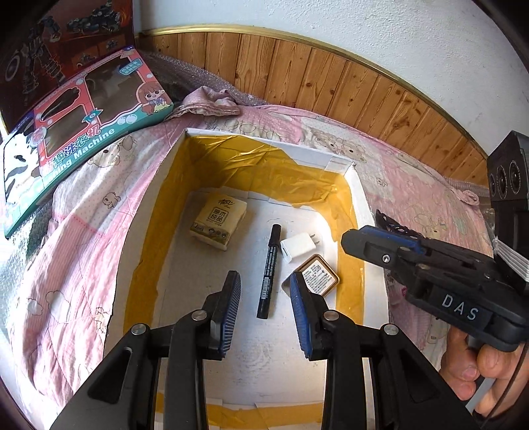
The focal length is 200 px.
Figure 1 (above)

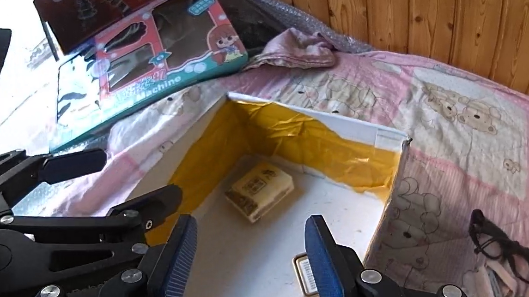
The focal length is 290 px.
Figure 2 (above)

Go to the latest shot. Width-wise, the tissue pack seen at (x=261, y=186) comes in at 3.1 inches.
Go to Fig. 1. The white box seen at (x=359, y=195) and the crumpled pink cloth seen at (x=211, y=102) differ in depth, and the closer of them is the white box.
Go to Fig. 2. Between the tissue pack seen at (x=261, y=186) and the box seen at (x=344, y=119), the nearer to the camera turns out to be the box.
